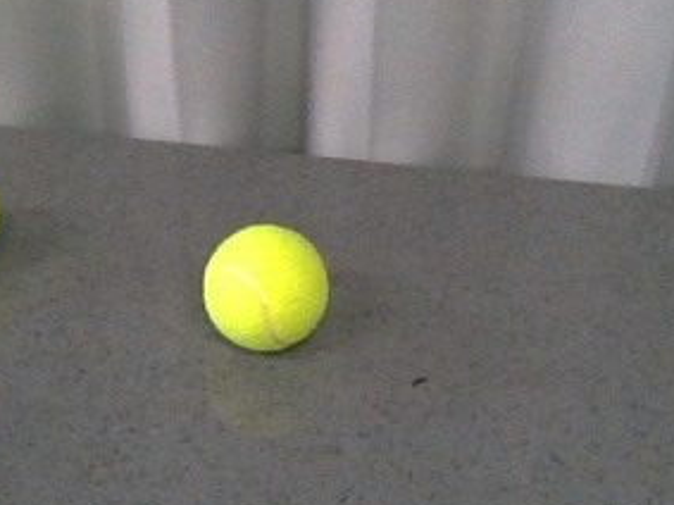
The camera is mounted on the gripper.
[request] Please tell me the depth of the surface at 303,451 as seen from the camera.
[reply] 0.472 metres
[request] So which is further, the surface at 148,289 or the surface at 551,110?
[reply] the surface at 551,110
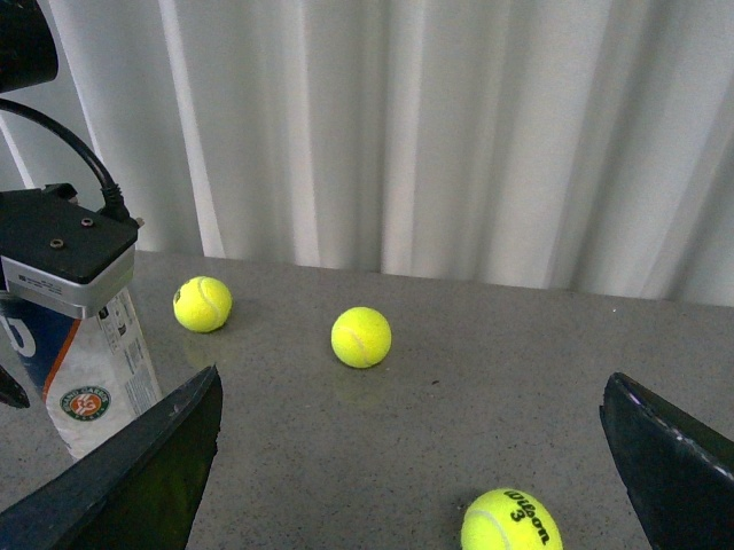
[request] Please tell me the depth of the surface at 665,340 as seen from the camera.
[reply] 0.577 metres
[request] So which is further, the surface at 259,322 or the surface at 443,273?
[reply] the surface at 443,273
